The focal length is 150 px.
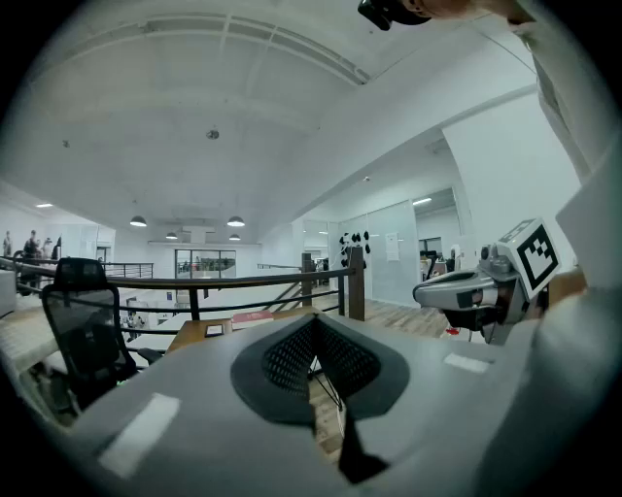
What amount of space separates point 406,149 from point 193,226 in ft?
22.489

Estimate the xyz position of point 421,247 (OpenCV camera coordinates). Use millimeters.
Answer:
(4252, 68, 4987)

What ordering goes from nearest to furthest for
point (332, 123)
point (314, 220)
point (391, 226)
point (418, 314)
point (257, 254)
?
point (332, 123) → point (418, 314) → point (391, 226) → point (314, 220) → point (257, 254)

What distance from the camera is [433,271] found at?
3986 millimetres

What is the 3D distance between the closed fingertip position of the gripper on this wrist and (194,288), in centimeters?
119.8

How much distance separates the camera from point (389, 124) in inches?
45.72

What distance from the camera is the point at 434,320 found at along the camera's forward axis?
188.0 centimetres

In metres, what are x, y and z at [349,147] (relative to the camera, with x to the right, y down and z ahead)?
(0.476, -1.284, 1.671)

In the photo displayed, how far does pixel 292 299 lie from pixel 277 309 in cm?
151.5

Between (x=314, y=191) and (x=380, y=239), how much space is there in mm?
2164

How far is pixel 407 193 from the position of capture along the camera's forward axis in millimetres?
2829

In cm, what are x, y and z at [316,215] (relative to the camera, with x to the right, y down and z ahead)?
(10.8, -89.9, 440.4)

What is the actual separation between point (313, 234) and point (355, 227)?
1279 millimetres

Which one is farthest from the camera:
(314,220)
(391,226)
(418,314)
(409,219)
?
(314,220)

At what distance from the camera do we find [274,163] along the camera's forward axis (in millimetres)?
3191

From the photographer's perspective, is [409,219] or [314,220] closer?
[409,219]

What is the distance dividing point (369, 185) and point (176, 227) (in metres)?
7.066

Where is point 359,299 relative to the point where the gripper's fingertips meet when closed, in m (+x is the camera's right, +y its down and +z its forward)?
(0.556, 0.609, 1.572)

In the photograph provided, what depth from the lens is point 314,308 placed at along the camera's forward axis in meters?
1.179

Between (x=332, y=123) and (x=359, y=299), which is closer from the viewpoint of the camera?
(x=359, y=299)

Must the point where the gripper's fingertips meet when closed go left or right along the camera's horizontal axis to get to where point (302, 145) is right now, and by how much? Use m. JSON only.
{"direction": "left", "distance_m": 0.220}

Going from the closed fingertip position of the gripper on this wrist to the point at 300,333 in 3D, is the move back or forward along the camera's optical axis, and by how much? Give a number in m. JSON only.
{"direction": "back", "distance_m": 0.027}

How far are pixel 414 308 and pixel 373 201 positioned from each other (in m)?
2.751

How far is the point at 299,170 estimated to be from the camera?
9.222ft

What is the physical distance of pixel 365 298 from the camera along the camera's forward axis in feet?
12.603

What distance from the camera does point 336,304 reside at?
3.453m

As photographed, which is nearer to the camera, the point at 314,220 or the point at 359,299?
the point at 359,299
